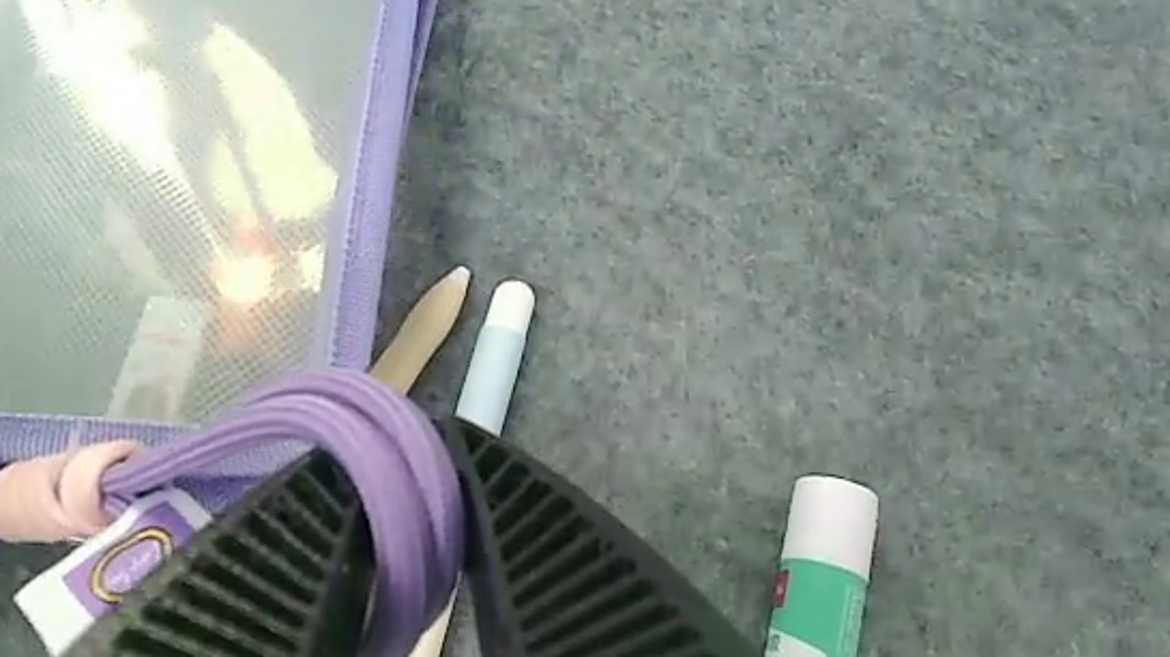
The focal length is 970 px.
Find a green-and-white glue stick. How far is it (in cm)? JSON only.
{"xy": [834, 514], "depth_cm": 23.0}
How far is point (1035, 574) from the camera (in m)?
0.246
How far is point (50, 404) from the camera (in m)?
0.232
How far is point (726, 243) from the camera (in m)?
0.274
